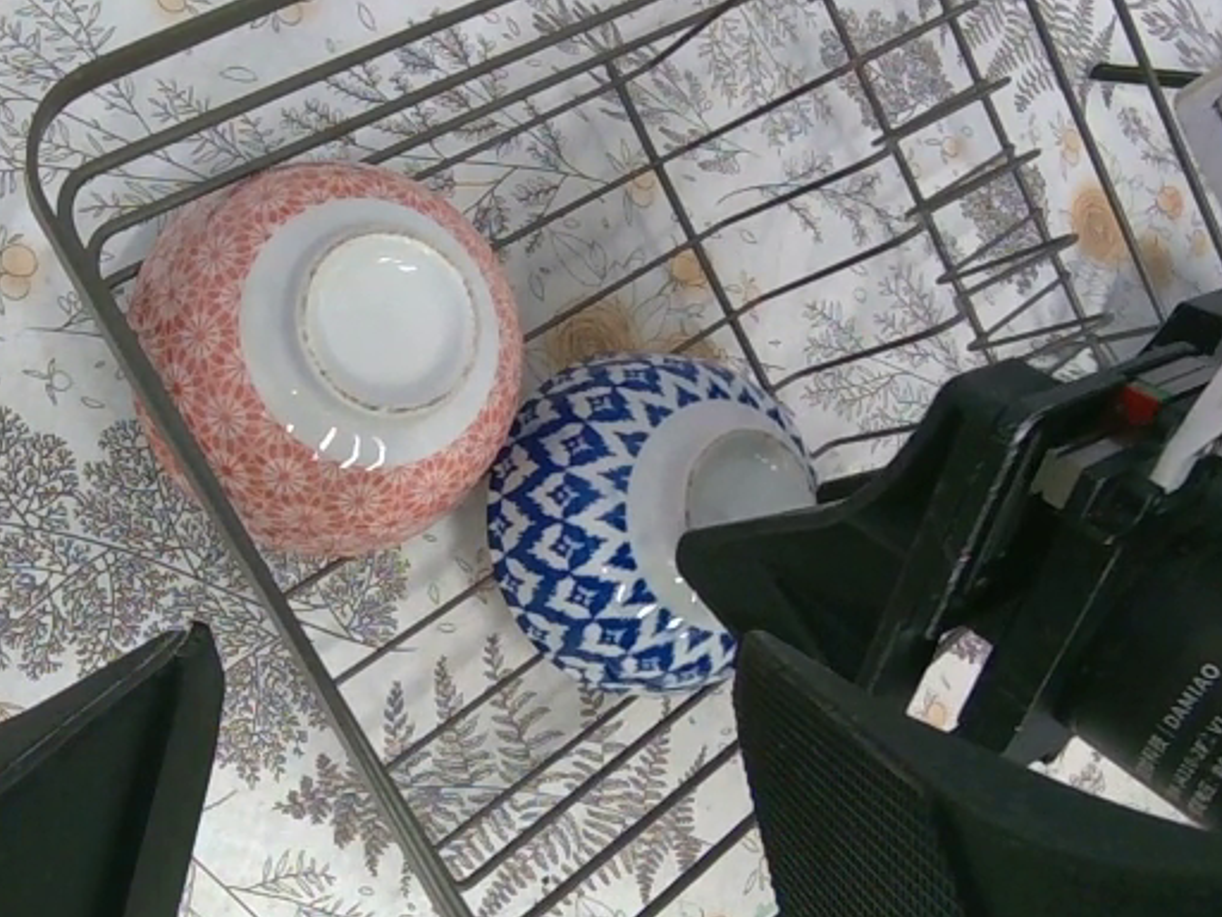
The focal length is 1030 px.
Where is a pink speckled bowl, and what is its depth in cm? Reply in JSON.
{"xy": [321, 311], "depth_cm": 25.0}
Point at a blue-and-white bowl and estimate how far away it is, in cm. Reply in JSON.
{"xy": [652, 452], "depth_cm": 29.6}
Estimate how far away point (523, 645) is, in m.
0.355
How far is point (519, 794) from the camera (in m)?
0.351
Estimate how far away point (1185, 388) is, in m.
0.182
